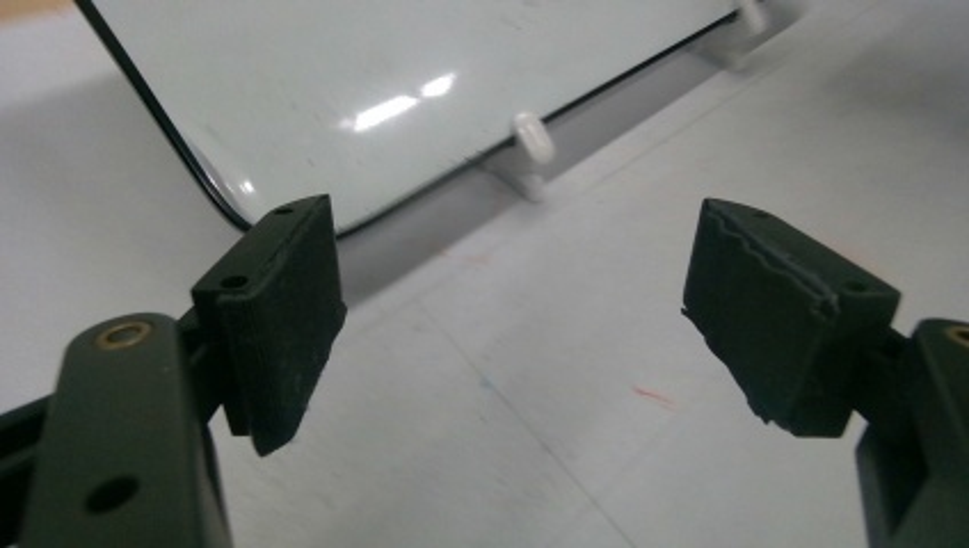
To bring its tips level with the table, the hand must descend 75 millimetres.
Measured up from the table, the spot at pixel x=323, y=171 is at 43 millimetres.
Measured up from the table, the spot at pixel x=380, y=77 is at 56 millimetres.
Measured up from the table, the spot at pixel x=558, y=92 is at 35 millimetres.
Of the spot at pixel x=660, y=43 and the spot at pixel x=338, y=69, the spot at pixel x=660, y=43 is lower.
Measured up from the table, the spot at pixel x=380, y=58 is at 60 millimetres.
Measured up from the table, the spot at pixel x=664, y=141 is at 0 millimetres.
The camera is 159 millimetres above the table.
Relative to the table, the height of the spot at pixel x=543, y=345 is 0 millimetres.
